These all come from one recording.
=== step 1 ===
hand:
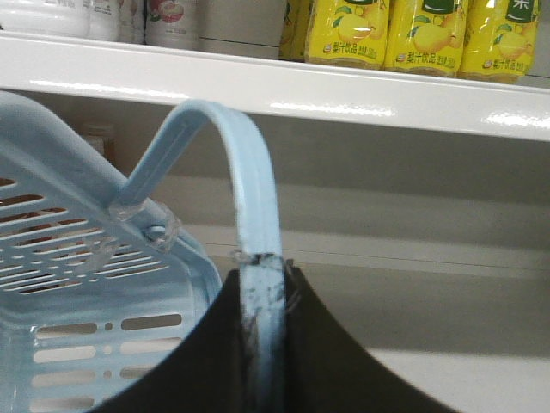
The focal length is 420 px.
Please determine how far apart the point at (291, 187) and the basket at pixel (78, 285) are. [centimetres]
41.0

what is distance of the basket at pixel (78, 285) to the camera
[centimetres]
28.2

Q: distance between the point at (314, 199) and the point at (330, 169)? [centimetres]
5.2

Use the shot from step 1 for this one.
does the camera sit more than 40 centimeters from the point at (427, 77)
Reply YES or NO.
NO

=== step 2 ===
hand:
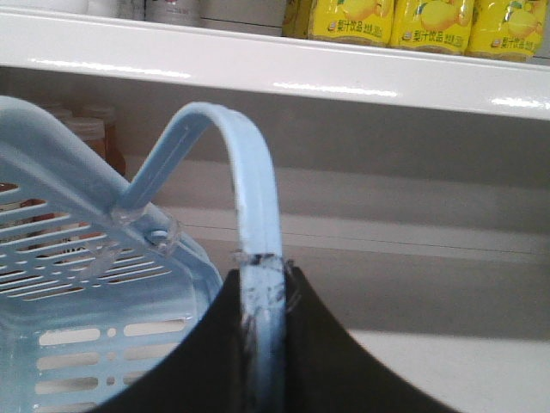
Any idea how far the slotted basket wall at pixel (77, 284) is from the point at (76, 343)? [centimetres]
6.3

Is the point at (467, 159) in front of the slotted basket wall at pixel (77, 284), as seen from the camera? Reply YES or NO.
NO

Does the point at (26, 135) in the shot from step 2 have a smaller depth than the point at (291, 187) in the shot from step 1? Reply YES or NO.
YES

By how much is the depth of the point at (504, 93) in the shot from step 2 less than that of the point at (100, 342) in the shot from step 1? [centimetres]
5.1

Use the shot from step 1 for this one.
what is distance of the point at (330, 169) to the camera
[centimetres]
64.1

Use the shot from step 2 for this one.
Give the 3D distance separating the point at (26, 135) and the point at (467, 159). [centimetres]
63.9

